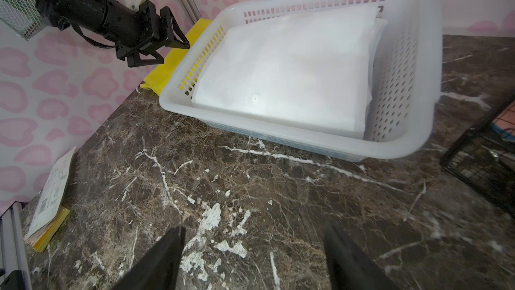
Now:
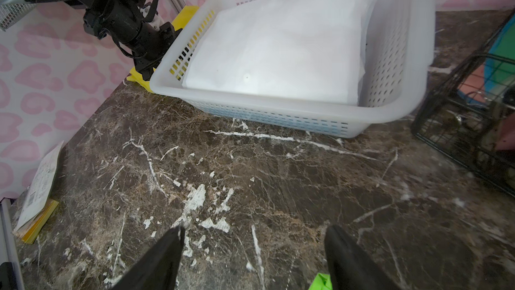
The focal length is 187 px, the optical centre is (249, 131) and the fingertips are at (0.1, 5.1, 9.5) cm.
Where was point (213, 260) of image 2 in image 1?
[229, 287]
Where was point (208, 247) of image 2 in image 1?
[224, 272]
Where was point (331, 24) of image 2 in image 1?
[338, 51]
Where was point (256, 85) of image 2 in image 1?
[264, 107]
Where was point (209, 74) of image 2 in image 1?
[218, 92]
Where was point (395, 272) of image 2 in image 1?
out of view
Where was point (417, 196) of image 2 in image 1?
[449, 235]
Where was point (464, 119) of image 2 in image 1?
[499, 156]
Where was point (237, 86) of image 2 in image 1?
[246, 107]
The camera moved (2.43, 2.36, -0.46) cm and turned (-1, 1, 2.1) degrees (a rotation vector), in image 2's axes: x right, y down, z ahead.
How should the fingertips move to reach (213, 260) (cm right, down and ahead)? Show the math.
Same point in image 1: (229, 287)
Lens distortion: small
Without the rotation = (229, 287) rotated by (1, -1, -2.1) degrees = (232, 282)
Disparity in y = 282 - 260 = 22 px
Pixels from centre = 282 - 131 = 151 px
Depth = (focal length * move down - pixels from centre * move ahead) / disparity = (187 * 2.36 - 151 * (-0.46)) / 22 = (441.32 - (-69.46)) / 22 = 510.78 / 22 = 23.2 cm
Right of the camera: about -4.5 cm
Down from the camera: about 14.9 cm
From the fingertips = (right, down, depth) - fingertips = (-4.5, 14.9, 23.2) - (0.1, 5.1, 9.5) = (-4.6, 9.8, 13.7) cm
Is that point where the fingertips would close? no
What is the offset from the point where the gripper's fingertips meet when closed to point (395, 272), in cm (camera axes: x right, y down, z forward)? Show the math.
Same point in image 1: out of view, so can't triangulate
Depth: about 18.0 cm
Right of the camera: about 14.1 cm
Down from the camera: about 12.7 cm
From the fingertips = (right, down, depth) - fingertips = (14.1, 12.7, 18.0) - (0.1, 5.1, 9.5) = (14.0, 7.6, 8.5) cm
Is that point where the fingertips would close? no
